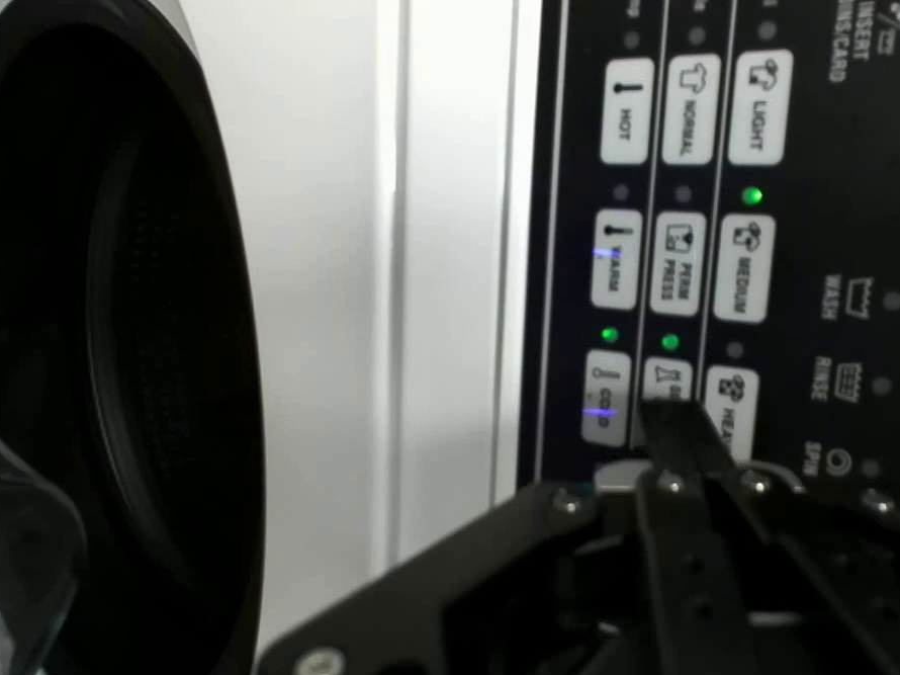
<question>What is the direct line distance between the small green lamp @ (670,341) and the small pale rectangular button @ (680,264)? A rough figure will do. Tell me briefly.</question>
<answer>They're about 19 millimeters apart.</answer>
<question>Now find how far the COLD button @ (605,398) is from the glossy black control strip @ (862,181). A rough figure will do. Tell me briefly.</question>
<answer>Approximately 81 millimeters.</answer>
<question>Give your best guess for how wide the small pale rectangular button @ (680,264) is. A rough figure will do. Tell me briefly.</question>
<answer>Close to 12 millimeters.</answer>
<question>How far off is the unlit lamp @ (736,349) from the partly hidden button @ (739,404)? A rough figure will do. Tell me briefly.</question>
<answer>That's roughly 13 millimeters.</answer>
